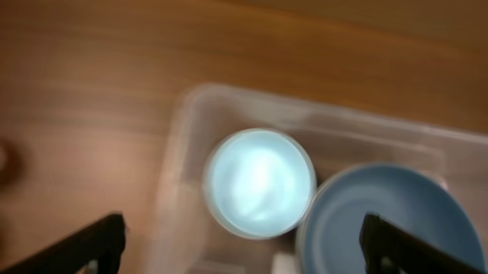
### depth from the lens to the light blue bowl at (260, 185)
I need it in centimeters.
32.0

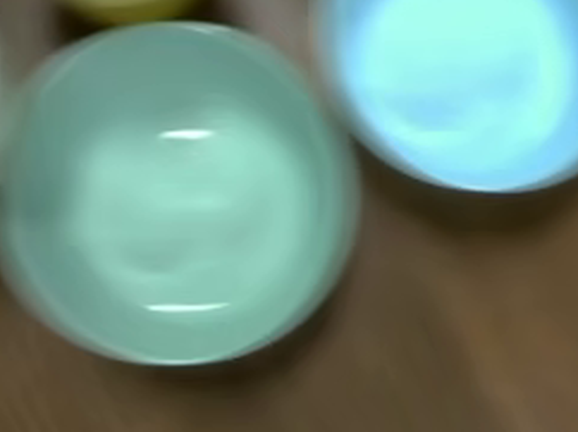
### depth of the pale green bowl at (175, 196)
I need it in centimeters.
31.5

